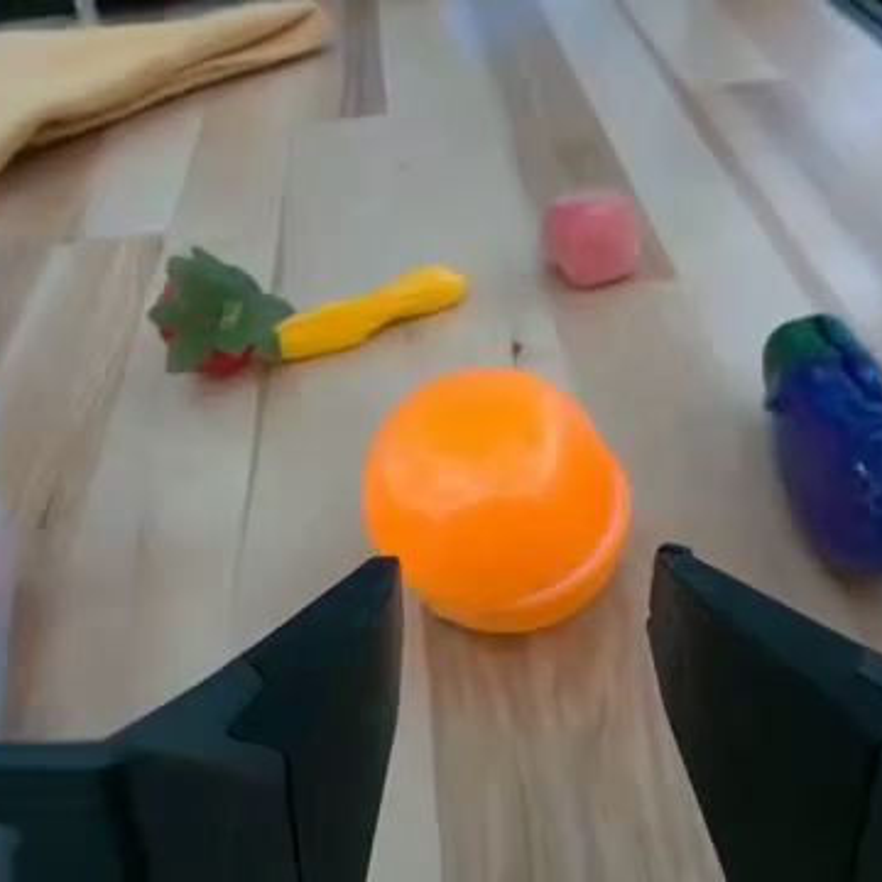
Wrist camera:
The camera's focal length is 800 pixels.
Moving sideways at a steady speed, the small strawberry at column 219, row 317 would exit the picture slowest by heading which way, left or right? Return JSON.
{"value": "right"}
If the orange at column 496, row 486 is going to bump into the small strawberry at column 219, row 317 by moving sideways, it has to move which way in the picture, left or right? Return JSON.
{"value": "left"}
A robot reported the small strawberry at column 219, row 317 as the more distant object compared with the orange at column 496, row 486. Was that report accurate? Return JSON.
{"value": "yes"}
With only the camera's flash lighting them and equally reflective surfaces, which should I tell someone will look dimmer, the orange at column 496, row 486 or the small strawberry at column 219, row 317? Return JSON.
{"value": "the small strawberry"}
